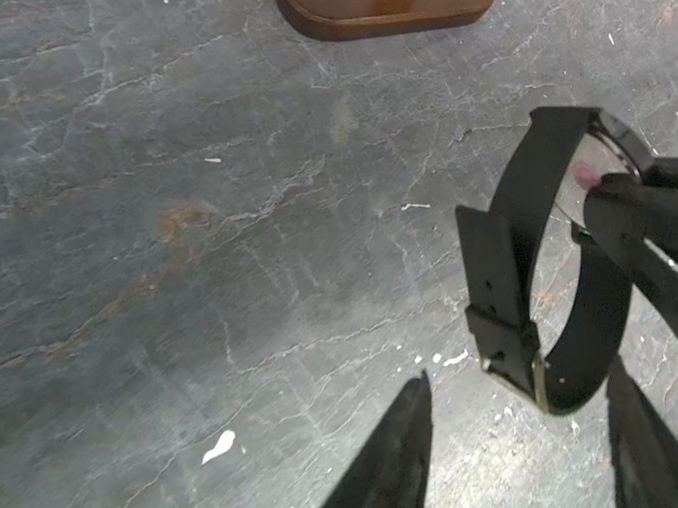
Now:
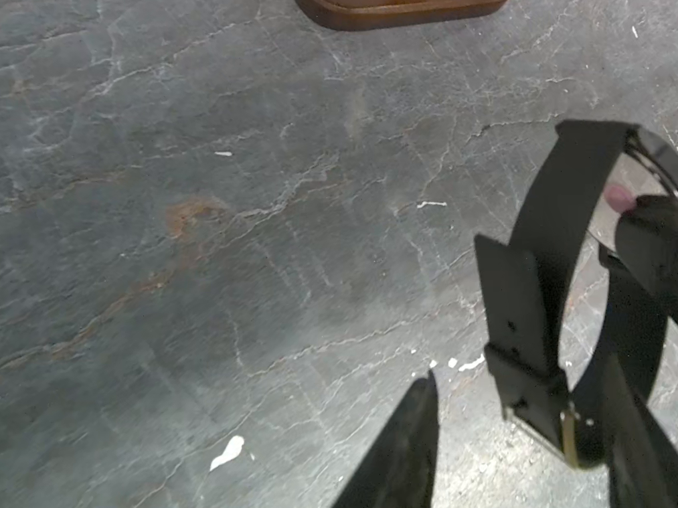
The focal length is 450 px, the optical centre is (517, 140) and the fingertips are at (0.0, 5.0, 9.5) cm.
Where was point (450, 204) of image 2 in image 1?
[433, 206]
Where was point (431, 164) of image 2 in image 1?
[414, 168]
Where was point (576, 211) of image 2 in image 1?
[546, 180]
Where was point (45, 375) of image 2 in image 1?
[40, 375]
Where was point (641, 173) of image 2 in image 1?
[605, 154]
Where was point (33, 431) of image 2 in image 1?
[30, 428]
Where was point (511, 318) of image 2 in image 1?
[488, 278]
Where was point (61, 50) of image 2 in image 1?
[54, 63]
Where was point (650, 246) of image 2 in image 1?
[613, 216]
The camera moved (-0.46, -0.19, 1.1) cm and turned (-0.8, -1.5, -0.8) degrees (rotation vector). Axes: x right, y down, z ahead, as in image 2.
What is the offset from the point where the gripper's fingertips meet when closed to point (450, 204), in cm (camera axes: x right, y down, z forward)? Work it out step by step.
Match in image 1: (433, 206)
Lens distortion: small
With the camera's turn undone = (433, 206) rotated by (0.8, 1.5, 0.8) degrees = (444, 198)
Parallax in x = 444 − 450 = -6 px, too small to triangulate
Depth by eye ≈ 23.0 cm
Right of the camera ≈ -3.5 cm
Down from the camera ≈ 3.1 cm
From the fingertips = (right, down, depth) − fingertips = (-3.5, 3.1, 23.0) − (0.0, 5.0, 9.5) = (-3.5, -1.9, 13.5) cm
Would closing now pinch that exact spot? no
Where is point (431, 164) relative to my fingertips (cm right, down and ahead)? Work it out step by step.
Match in image 1: (414, 168)
Lens distortion: small
With the camera's turn undone = (414, 168) rotated by (0.8, 1.5, 0.8) degrees = (426, 160)
Parallax in x = 426 − 431 = -5 px, too small to triangulate
Depth by eye ≈ 23.1 cm
Right of the camera = (x − centre x) × depth ÷ focal length = (431 − 517) × 23.1 ÷ 450 = -4.4 cm
Down from the camera = (y − centre y) × depth ÷ focal length = (164 − 140) × 23.1 ÷ 450 = 1.2 cm
From the fingertips = (right, down, depth) − fingertips = (-4.4, 1.2, 23.1) − (0.0, 5.0, 9.5) = (-4.4, -3.8, 13.6) cm
Would closing now pinch that exact spot? no
